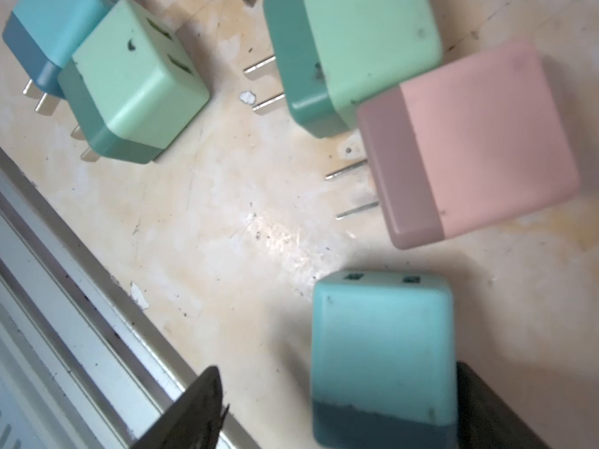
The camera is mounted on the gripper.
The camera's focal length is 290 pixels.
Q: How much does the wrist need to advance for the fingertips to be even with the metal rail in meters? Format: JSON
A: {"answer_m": 0.076}
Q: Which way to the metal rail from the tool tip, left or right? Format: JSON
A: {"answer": "left"}
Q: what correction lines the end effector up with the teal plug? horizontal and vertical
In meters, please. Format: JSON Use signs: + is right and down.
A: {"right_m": 0.015, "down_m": -0.020}
